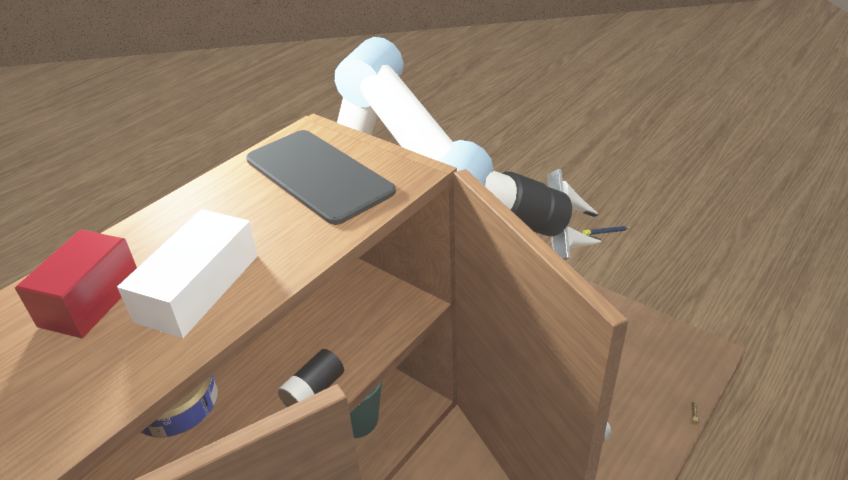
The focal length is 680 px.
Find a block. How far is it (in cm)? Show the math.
Pixel: (77, 283)
Edges: (35, 324), (126, 244)
Span in pixels = √((126 − 35)² + (324 − 244)²) = 121 px
True span ≈ 8.8 cm
Depth = focal length × true span ÷ span in pixels = 680 × 8.8 ÷ 121 = 49.5 cm
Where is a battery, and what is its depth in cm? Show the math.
Pixel: (311, 378)
Edges: (285, 405), (337, 357)
Span in pixels = √((337 − 285)² + (405 − 357)²) = 71 px
True span ≈ 6.7 cm
Depth = focal length × true span ÷ span in pixels = 680 × 6.7 ÷ 71 = 64.2 cm
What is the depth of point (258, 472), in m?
0.46
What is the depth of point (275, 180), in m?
0.66
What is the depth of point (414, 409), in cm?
87.9
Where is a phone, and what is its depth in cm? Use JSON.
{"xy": [321, 176], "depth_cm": 65.7}
